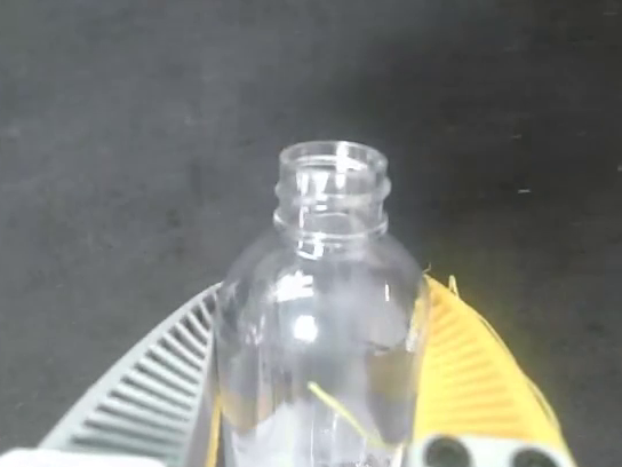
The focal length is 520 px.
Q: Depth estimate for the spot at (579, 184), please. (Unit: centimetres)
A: approximately 14 cm
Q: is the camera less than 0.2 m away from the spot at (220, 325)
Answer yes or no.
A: yes
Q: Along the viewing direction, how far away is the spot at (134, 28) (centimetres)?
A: approximately 13 cm
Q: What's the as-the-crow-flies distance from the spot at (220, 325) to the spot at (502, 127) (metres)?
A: approximately 0.09 m
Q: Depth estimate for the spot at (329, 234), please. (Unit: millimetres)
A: approximately 101 mm
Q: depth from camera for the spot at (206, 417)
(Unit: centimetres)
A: approximately 10 cm
